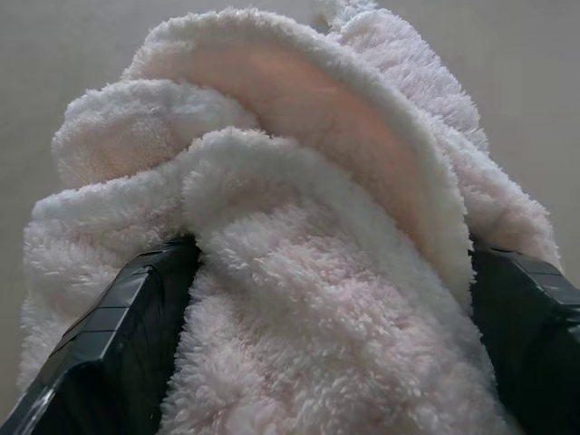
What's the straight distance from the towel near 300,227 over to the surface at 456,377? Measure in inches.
about 1.6 in
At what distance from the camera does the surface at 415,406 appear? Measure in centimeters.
about 5.7 cm
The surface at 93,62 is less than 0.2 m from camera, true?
yep
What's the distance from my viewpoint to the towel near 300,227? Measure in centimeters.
about 7.4 cm
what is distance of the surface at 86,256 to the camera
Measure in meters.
about 0.084 m
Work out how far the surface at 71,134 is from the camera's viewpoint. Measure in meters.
about 0.090 m
